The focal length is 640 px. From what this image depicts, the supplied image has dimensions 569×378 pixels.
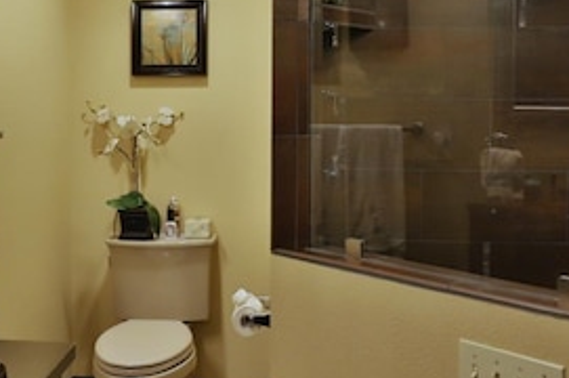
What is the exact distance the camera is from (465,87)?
1876 mm

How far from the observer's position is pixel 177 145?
2.87 meters

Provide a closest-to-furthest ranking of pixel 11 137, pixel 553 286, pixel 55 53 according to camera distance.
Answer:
pixel 553 286 < pixel 11 137 < pixel 55 53

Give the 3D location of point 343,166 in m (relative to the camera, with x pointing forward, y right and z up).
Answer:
(1.89, 0.16, 0.07)

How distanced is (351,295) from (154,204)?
4.76ft

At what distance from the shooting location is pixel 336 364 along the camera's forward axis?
172 cm

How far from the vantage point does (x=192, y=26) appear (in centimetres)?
279

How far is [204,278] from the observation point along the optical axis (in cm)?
283

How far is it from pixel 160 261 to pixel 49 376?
1.71 metres

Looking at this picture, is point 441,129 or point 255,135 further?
point 255,135

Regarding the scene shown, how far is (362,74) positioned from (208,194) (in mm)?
1218

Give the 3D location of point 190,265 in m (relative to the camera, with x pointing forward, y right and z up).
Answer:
(2.80, -0.42, -0.32)

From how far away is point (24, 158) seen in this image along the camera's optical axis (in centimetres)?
231

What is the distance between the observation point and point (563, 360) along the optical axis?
1.38 metres

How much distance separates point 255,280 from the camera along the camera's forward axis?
116 inches

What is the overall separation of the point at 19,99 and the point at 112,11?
737 millimetres

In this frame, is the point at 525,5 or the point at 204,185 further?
the point at 204,185

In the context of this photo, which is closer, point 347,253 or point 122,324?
point 347,253

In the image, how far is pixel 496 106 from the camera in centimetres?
188

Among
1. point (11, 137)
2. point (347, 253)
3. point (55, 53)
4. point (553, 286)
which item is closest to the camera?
point (553, 286)

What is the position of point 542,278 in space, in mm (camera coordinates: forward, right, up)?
(1584, 583, -193)

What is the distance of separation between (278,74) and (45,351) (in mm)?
1002

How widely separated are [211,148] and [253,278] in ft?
2.01
